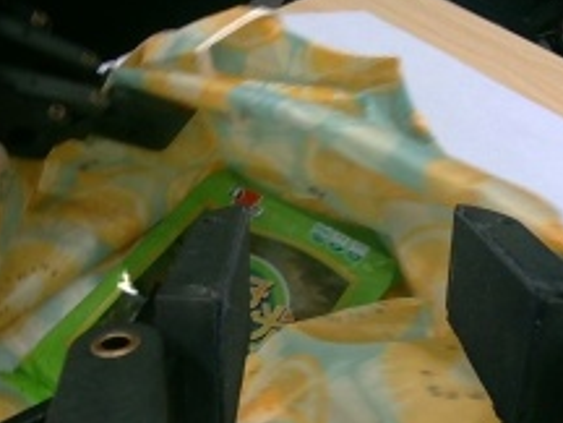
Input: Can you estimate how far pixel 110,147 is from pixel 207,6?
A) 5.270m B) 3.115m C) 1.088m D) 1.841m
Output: C)
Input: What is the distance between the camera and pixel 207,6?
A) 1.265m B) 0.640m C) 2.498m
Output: A)
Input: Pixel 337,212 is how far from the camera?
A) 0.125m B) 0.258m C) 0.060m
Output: B)
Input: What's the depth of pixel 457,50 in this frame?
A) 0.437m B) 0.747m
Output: A)
